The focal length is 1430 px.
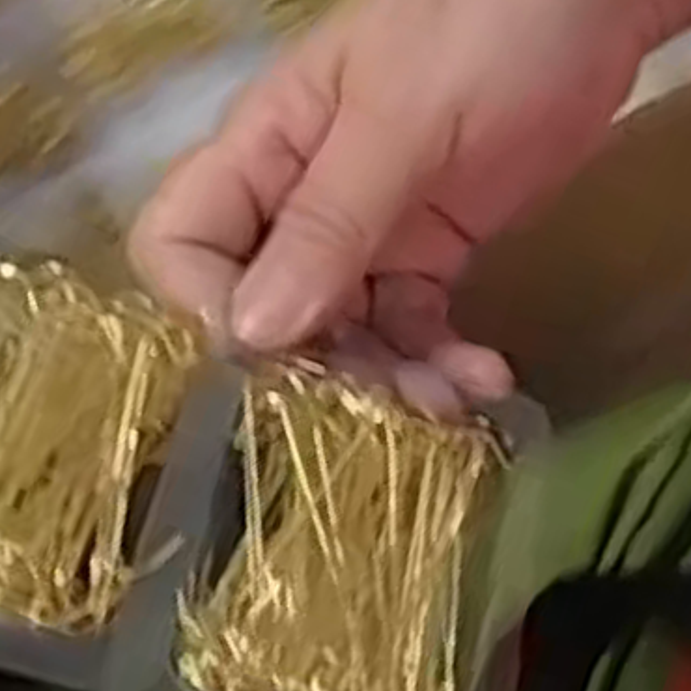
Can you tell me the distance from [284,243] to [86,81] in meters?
0.369

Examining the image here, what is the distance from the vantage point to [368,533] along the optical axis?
0.887 ft

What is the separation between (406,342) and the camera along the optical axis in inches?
12.68

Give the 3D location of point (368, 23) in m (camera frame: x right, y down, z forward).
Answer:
(0.005, -0.064, 0.289)

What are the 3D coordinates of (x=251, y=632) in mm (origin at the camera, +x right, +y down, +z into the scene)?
(-17, 52, 256)

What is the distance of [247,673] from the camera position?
0.253 metres

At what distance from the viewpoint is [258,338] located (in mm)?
286

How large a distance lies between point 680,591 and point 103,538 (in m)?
0.203

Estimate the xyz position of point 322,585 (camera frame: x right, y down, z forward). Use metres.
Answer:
(-0.004, 0.044, 0.263)

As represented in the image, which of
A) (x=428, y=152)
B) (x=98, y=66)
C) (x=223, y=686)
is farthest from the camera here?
(x=98, y=66)

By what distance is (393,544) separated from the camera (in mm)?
271

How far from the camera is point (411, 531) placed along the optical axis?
274 millimetres

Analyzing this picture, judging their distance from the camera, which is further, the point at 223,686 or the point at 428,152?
the point at 428,152

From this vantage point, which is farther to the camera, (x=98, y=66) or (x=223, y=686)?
(x=98, y=66)

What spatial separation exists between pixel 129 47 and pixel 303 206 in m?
0.373

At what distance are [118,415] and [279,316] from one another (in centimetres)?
3.7

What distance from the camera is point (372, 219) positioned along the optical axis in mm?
288

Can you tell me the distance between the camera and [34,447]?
0.268m

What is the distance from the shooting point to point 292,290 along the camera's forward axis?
287mm

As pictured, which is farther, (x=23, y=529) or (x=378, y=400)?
(x=378, y=400)

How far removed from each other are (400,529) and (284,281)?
0.055m

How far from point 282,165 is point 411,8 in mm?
41

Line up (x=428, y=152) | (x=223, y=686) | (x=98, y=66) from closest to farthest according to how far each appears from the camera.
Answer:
1. (x=223, y=686)
2. (x=428, y=152)
3. (x=98, y=66)
